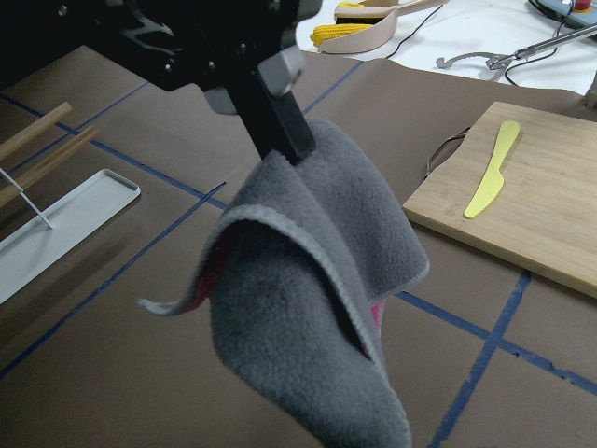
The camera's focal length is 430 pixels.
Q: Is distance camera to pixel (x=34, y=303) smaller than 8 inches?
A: no
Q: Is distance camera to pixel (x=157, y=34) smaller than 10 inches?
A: yes
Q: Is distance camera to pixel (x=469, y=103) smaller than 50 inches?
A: yes
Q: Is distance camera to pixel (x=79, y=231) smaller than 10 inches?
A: no
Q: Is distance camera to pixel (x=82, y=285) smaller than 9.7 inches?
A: no
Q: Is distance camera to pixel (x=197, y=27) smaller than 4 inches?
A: no
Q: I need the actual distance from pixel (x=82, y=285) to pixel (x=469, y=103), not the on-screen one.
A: about 23.0 inches
